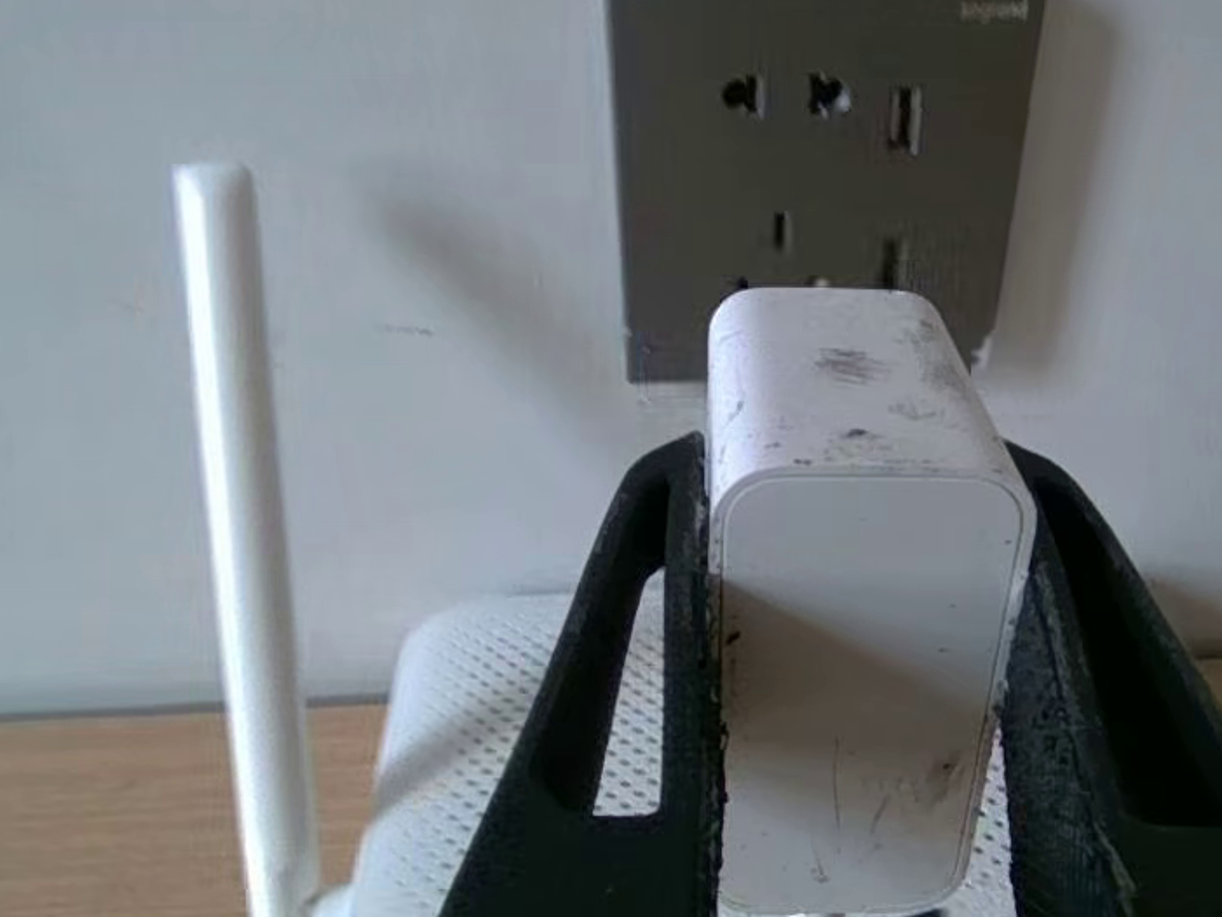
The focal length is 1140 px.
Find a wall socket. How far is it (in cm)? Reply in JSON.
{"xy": [827, 173], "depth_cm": 24.1}
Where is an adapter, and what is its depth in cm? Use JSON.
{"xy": [863, 583], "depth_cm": 10.5}
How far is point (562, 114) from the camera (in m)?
0.237
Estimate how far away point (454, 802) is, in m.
0.255
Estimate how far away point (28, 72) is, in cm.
22.4
